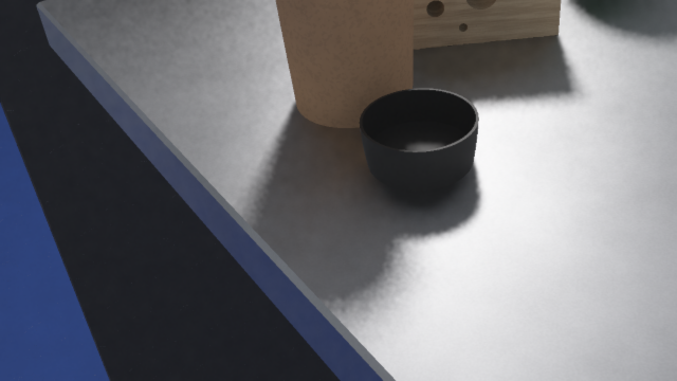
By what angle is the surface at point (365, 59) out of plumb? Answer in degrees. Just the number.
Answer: 3
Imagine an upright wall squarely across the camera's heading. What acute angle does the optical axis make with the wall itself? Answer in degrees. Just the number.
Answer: 53
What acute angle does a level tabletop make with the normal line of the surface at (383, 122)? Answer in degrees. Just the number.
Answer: 7
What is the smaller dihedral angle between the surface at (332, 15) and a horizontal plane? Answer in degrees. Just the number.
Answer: 87
